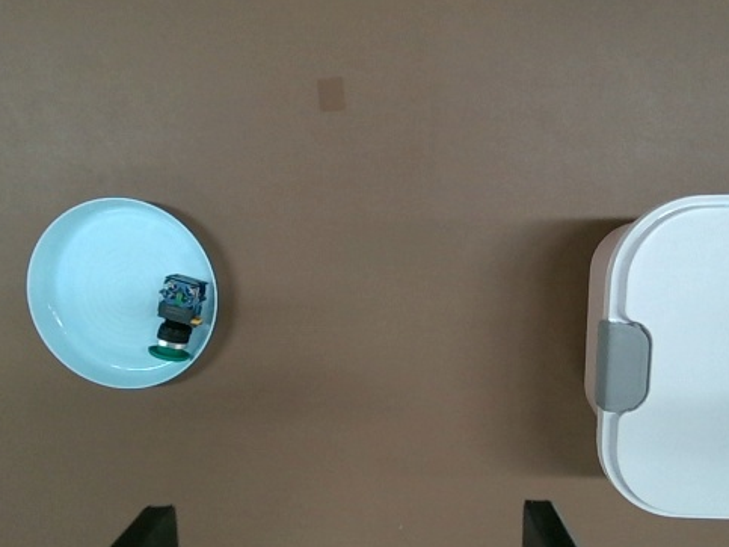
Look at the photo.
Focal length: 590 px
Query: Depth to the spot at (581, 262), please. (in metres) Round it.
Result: Around 0.54 metres.
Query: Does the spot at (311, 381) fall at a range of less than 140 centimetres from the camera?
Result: Yes.
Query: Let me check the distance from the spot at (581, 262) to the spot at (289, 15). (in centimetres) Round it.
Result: Around 35 centimetres.
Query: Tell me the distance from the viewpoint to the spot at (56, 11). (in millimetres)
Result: Around 559 millimetres.
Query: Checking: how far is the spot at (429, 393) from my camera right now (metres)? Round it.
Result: Around 0.57 metres.
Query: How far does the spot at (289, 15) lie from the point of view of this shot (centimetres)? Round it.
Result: Around 54 centimetres.
